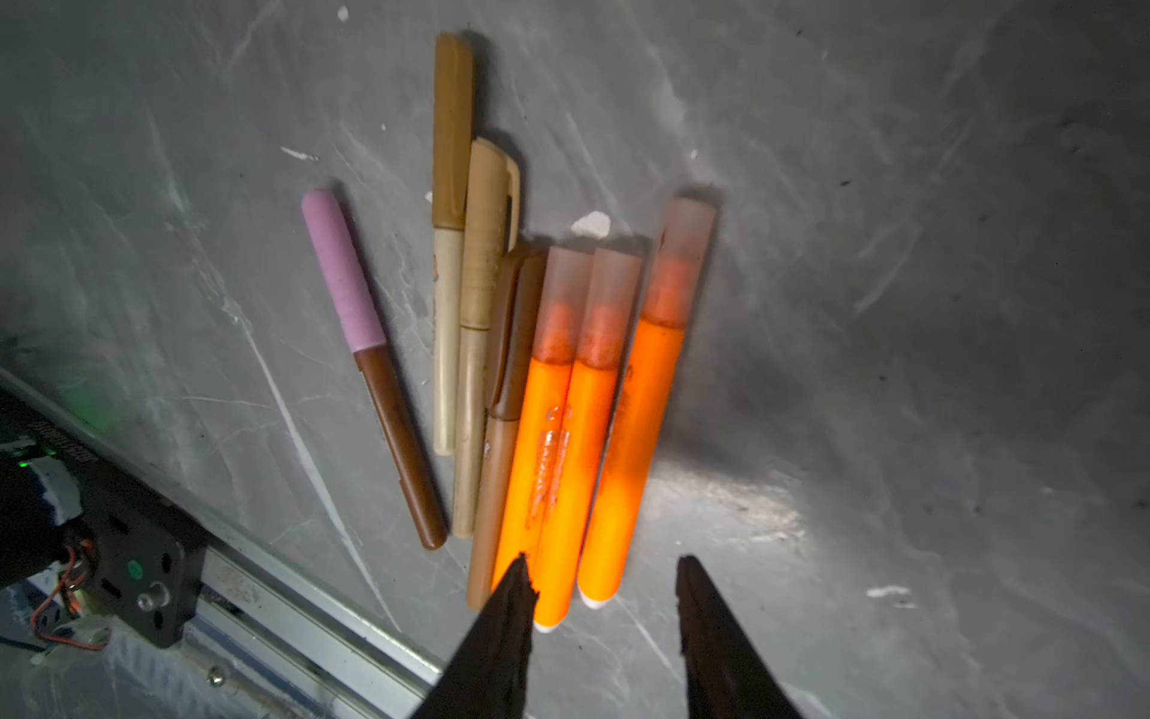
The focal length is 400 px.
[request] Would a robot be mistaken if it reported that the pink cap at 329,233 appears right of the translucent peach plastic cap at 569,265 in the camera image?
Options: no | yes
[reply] yes
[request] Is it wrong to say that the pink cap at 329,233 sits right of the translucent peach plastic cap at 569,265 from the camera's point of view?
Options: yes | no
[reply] yes
